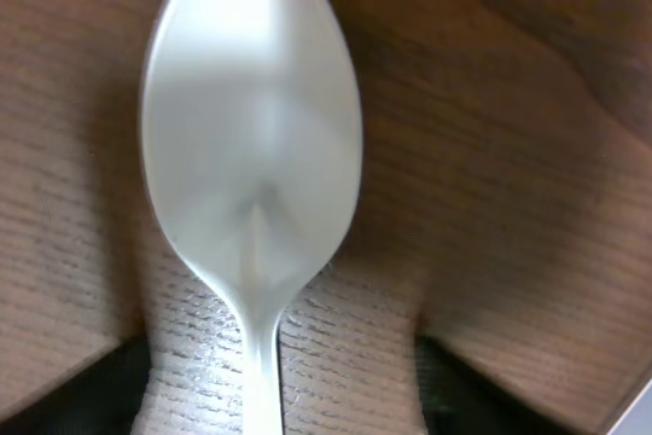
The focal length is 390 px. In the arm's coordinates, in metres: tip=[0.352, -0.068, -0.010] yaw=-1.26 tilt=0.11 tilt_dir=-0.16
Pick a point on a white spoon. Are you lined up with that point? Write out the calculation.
White spoon: pixel (251, 126)
Going straight down, the gripper lands at: (273, 356)
Offset right in the image ≈ -0.005 m
Offset up in the image ≈ 0.055 m
Image right, in the arm's axes = (cos(yaw), sin(yaw)) = (cos(-1.26), sin(-1.26)) = (0.306, -0.952)
Image up, in the arm's axes = (-sin(yaw), cos(yaw)) = (0.952, 0.306)
Move = offset right * image right + offset up * image up = -0.005 * (0.306, -0.952) + 0.055 * (0.952, 0.306) = (0.051, 0.022) m
Target = tip + move = (0.352, -0.068) + (0.051, 0.022) = (0.403, -0.046) m
Distance to move = sqrt(0.051^2 + 0.022^2) = 0.056 m
Lined up (within 0.02 m)? 0.056 >= 0.02, so no
